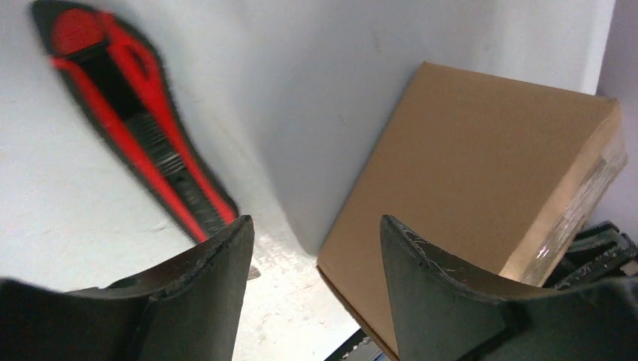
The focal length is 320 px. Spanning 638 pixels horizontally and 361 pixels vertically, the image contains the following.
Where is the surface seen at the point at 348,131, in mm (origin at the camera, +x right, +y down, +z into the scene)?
(19, -35, 229)

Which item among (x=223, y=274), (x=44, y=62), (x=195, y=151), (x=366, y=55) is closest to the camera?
(x=223, y=274)

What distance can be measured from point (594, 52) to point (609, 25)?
0.096ft

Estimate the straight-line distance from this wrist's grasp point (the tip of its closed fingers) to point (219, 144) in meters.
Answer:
0.076

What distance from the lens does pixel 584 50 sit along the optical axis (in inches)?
14.30

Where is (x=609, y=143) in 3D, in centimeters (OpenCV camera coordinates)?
(14.7, -1.9, 16.3)

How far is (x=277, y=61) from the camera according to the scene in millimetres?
181

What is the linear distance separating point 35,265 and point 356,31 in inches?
8.51

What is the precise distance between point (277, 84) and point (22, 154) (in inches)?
4.86

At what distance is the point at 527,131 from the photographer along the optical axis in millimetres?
173

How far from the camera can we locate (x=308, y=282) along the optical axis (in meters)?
0.275

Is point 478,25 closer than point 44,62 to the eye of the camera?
No

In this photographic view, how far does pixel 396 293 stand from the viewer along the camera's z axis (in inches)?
4.57

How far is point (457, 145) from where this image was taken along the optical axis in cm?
20.0

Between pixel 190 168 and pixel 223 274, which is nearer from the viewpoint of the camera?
pixel 223 274

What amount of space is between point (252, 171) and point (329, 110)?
6.5 cm

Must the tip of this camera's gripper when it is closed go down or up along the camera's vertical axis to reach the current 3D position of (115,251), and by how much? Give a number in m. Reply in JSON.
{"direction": "down", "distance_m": 0.021}

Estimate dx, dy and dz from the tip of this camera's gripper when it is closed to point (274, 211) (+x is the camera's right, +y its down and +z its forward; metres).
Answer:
(-0.030, 0.003, 0.075)

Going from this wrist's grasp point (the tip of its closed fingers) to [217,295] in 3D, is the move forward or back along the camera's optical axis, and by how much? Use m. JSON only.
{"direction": "back", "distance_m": 0.053}

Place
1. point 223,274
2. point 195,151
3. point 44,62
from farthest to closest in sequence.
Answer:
point 195,151 > point 44,62 > point 223,274

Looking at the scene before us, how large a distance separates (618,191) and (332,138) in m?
0.602

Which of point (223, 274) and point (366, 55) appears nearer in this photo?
point (223, 274)

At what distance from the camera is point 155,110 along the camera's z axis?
144 mm

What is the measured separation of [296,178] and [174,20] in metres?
0.116

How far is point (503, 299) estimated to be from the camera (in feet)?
0.164

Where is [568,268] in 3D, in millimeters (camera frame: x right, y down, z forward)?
(182, 65, 236)

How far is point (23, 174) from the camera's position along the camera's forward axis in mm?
142
